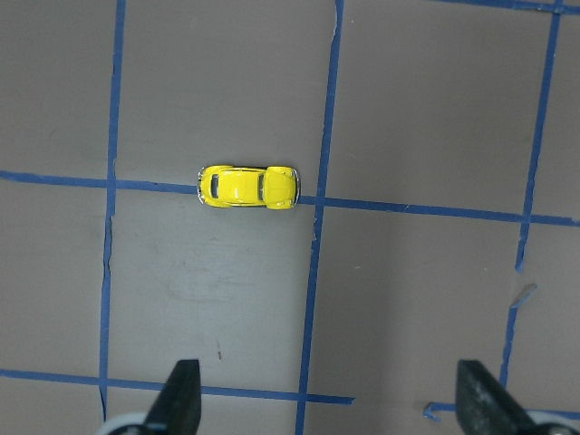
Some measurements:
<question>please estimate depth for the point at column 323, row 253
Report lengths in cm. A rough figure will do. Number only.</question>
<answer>50</answer>
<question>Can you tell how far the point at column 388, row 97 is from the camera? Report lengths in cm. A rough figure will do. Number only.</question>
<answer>48</answer>
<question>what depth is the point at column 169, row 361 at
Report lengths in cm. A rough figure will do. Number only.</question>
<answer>51</answer>
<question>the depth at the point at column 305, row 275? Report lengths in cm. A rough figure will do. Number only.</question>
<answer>50</answer>
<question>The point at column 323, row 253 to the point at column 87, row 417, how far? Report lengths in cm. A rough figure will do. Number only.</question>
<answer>35</answer>
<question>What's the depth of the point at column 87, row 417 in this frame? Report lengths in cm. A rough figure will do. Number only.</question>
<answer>51</answer>
